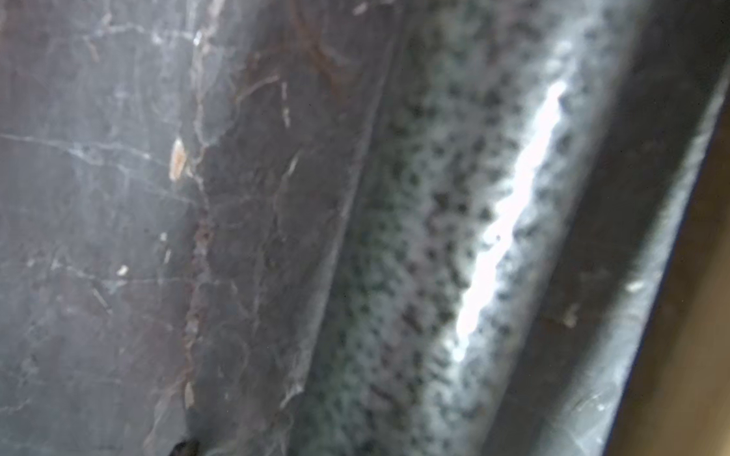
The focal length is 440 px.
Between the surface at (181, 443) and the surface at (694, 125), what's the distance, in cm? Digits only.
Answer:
11.4
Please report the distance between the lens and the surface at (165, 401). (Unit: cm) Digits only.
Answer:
8.8
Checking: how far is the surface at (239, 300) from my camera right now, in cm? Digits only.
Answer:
8.4
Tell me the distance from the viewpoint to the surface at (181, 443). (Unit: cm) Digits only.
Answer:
9.1
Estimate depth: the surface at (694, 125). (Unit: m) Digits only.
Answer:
0.088
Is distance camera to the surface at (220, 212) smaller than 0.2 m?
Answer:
Yes.
